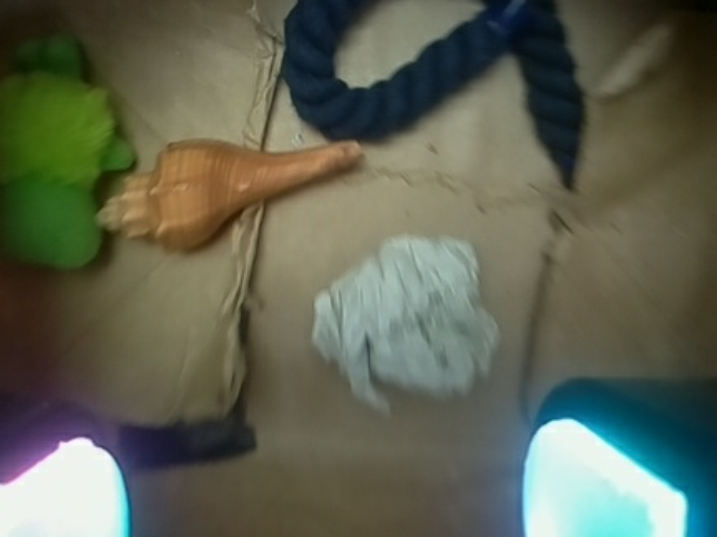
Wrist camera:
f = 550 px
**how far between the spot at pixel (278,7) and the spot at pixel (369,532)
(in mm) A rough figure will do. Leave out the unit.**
187

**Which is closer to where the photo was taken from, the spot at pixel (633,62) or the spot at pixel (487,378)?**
spot at pixel (633,62)

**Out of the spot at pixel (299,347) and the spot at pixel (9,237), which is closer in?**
spot at pixel (9,237)

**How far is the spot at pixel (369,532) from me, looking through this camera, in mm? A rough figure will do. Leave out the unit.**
202

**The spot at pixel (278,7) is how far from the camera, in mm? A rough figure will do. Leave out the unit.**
175

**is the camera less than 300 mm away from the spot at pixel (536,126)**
Yes.

